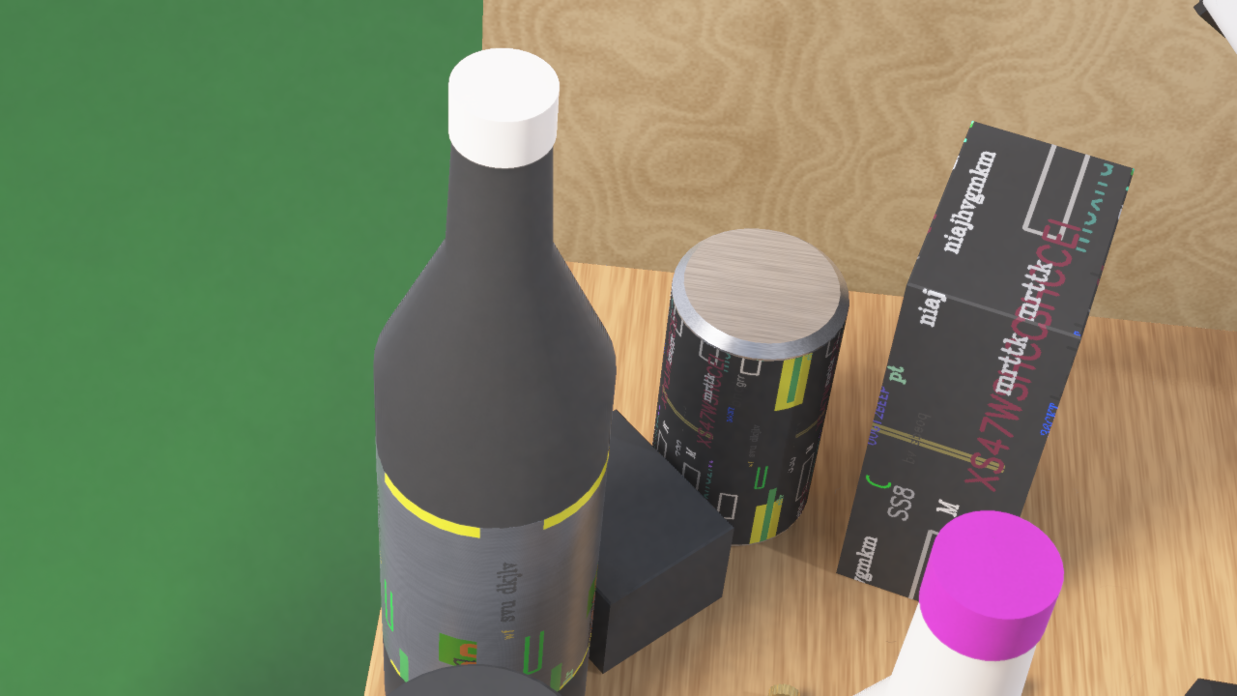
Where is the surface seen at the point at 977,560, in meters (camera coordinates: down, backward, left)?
(0.048, -0.476, -0.081)

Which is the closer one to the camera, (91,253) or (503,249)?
(503,249)

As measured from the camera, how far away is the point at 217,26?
2.088 meters

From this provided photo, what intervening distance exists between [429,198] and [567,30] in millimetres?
848

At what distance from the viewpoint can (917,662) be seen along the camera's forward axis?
494 mm

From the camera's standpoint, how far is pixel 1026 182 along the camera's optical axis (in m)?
0.750

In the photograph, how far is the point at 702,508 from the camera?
0.799 meters

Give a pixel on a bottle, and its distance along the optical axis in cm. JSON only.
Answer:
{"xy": [494, 409], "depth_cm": 62.6}

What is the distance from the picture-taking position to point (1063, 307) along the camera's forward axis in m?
0.711

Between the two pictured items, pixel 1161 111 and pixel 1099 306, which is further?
pixel 1099 306

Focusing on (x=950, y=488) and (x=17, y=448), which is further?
(x=17, y=448)

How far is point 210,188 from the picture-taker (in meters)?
1.938

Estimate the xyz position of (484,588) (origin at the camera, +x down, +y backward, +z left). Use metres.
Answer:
(0.078, -0.684, 0.044)

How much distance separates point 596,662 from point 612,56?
1.393 ft

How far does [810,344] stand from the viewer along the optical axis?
76.0 cm

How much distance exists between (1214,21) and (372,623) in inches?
37.11

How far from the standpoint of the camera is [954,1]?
1078mm

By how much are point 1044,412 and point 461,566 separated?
21.2 cm
